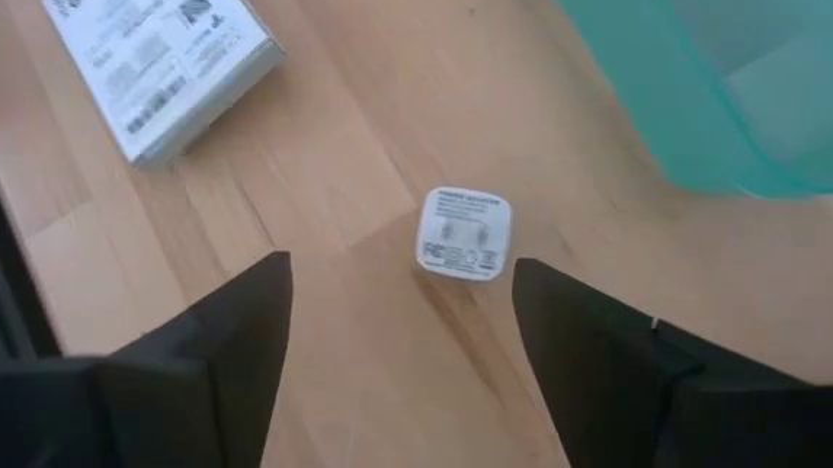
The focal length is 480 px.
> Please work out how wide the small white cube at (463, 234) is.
Just about 3.2 cm.
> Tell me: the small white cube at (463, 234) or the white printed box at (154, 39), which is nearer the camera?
The small white cube, it seems.
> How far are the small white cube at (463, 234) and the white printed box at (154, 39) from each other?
approx 16.5 cm
